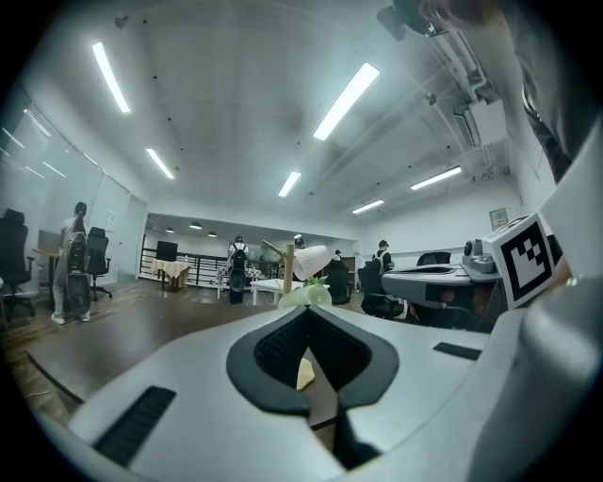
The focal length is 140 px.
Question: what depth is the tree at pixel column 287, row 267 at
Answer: I'd say 33.4 centimeters.

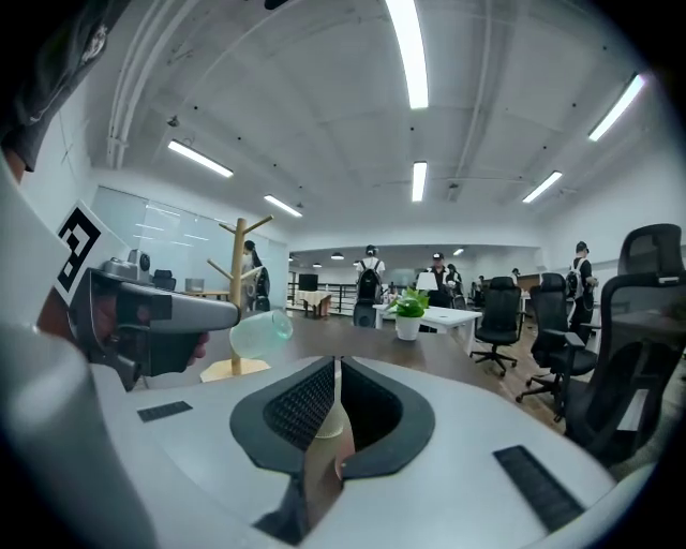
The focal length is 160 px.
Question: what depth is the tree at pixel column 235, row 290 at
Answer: I'd say 28.6 centimeters.

